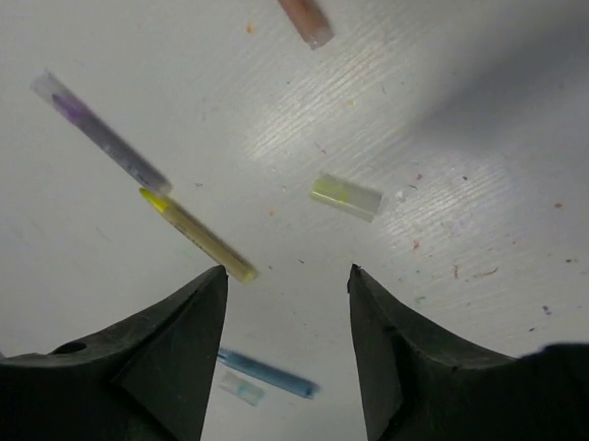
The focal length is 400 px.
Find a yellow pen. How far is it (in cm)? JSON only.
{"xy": [172, 211], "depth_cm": 29.0}
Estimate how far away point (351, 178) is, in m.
0.229
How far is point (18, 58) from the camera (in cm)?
28.7
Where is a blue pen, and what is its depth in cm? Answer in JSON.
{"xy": [278, 378], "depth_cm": 33.4}
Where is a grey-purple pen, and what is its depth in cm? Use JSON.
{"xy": [47, 86], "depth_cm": 28.6}
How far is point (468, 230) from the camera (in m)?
0.216
